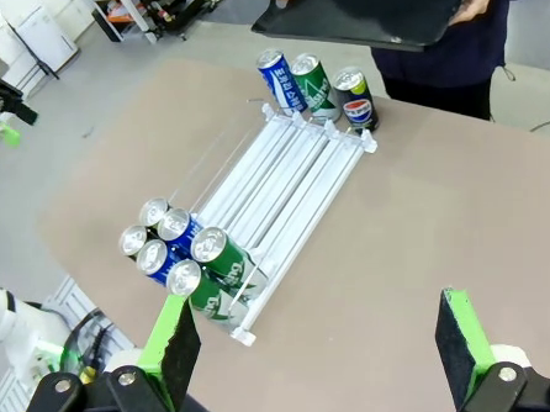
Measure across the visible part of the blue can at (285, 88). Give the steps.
Actual span: about 13.0 cm
Endpoints: (265, 51), (298, 112)
Span in the image = sqrt((298 - 265)^2 + (112 - 51)^2) = 69 px
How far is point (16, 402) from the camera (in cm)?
80.9
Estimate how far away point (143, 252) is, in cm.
57.7
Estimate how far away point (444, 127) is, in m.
0.72
